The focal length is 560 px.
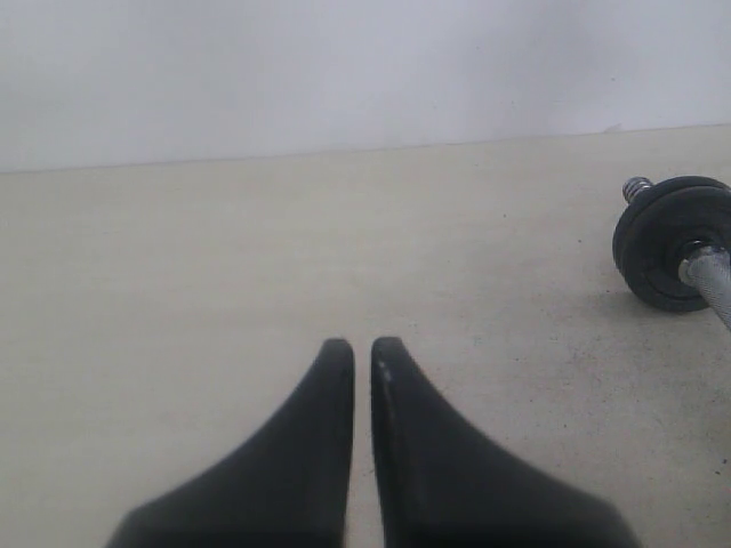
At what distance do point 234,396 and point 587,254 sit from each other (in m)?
0.30

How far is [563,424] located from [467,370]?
0.07 meters

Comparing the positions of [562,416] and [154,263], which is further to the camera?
[154,263]

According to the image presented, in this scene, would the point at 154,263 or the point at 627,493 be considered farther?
the point at 154,263

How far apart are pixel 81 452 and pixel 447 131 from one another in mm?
498

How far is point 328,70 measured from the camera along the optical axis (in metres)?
0.62

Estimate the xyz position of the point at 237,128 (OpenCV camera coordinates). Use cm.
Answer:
(-14.7, -14.0, 65.5)

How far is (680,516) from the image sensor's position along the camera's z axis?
0.28 meters

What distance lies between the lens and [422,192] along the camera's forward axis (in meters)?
0.57

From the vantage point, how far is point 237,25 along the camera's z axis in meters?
0.59

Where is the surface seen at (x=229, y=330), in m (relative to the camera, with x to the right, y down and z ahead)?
(-0.098, 0.060, 0.410)

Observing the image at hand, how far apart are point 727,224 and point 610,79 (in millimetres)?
327

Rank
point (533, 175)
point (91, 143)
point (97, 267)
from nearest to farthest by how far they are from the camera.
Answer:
point (97, 267), point (533, 175), point (91, 143)

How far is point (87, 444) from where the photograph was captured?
0.33m

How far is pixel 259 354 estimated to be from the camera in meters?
0.39

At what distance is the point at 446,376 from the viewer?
362 mm

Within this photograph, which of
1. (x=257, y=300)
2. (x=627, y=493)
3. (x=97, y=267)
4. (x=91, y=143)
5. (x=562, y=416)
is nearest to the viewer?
(x=627, y=493)

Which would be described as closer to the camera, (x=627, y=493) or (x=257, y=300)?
(x=627, y=493)

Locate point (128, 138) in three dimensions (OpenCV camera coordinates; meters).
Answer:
(-0.273, -0.128, 0.659)

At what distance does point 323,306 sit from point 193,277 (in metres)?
0.12

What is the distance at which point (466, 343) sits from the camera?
387mm

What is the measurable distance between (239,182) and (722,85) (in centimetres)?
54.8

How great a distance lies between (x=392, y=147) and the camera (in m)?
0.67
